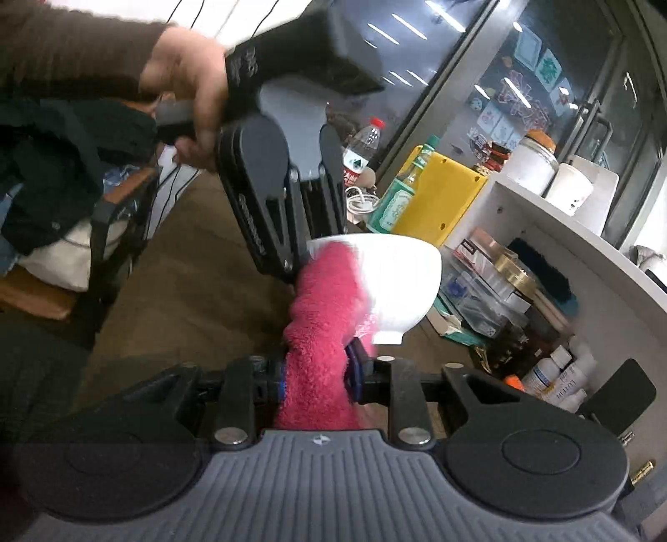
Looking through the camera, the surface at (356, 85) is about 16.1cm away.
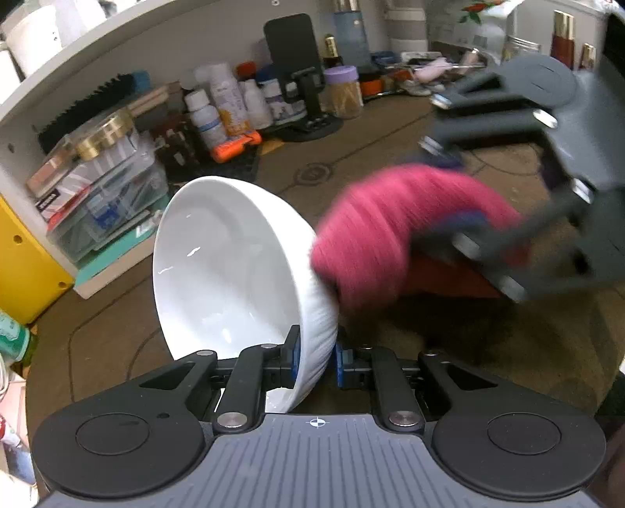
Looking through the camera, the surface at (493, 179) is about 25.0cm away.
